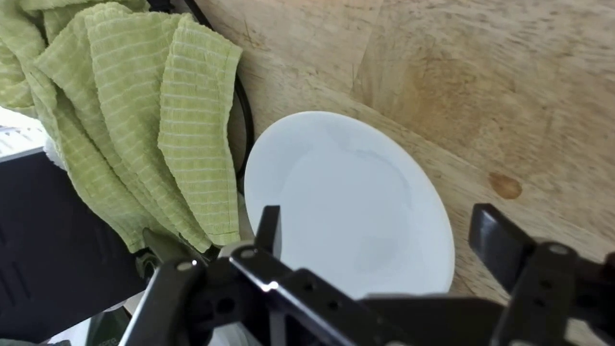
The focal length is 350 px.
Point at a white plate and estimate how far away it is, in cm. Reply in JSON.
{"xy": [368, 236], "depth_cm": 25.4}
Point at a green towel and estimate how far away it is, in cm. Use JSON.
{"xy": [125, 85], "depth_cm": 28.8}
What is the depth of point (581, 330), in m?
0.20
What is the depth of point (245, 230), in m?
0.36
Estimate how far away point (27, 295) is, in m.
0.36
